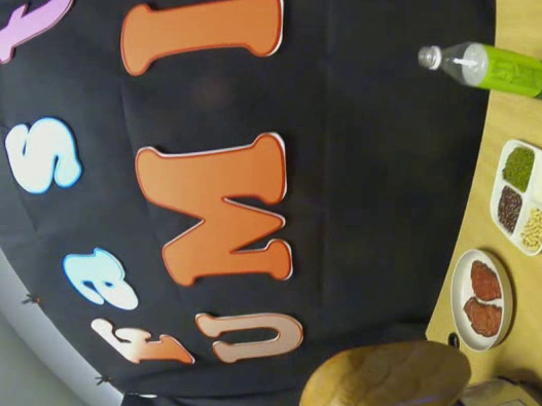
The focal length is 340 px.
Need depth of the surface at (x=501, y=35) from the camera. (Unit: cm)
about 41.4 centimetres
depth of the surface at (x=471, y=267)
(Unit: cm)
about 58.3 centimetres
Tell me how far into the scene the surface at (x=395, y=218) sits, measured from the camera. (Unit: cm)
about 68.0 centimetres
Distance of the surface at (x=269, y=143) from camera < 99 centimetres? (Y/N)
Y
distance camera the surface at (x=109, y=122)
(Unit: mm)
about 635 millimetres
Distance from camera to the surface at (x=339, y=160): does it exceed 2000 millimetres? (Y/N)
N
